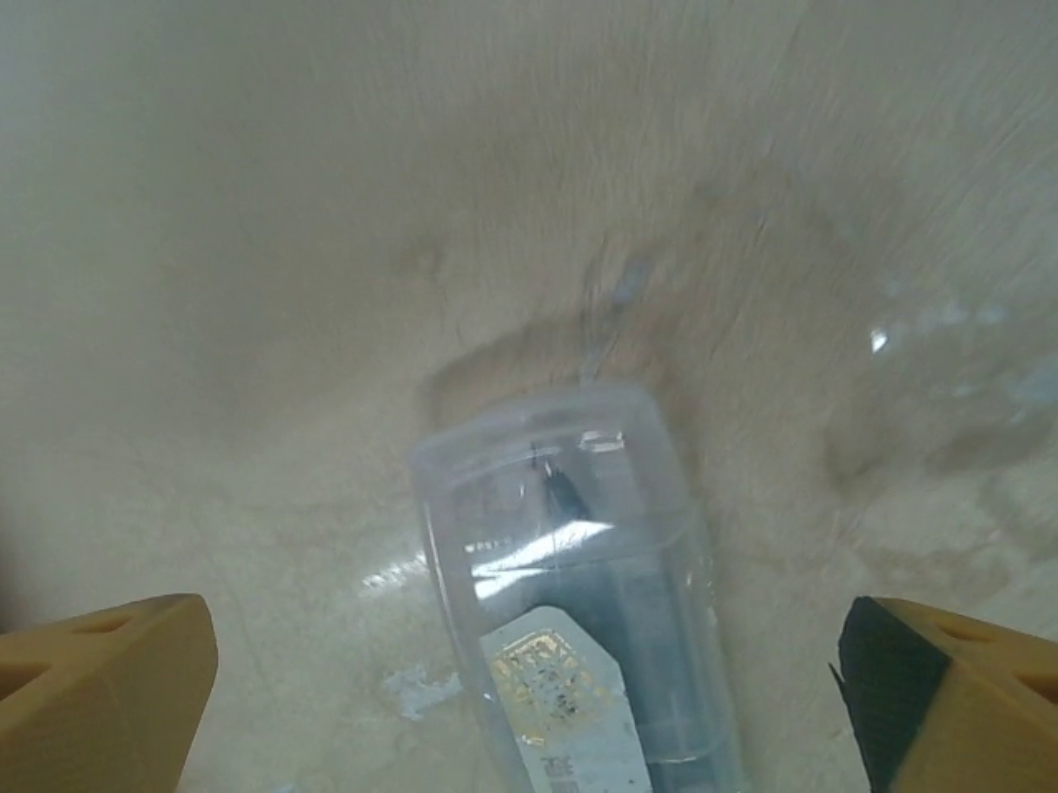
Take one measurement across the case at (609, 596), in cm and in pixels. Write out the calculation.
Real size ≈ 5.2 cm
Opposite edges: (444, 626), (708, 579)
Apparent size = √((708 − 444)² + (626 − 579)²) = 268 px
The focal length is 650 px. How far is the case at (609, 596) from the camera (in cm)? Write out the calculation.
Depth = focal length × real size / apparent size = 650 × 5.2 / 268 = 12.6 cm
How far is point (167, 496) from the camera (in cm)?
12.6
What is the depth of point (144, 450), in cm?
12.3
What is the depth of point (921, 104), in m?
0.087
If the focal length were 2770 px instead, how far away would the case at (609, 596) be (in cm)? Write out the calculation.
Depth = focal length × real size / apparent size = 2770 × 5.2 / 268 = 53.7 cm
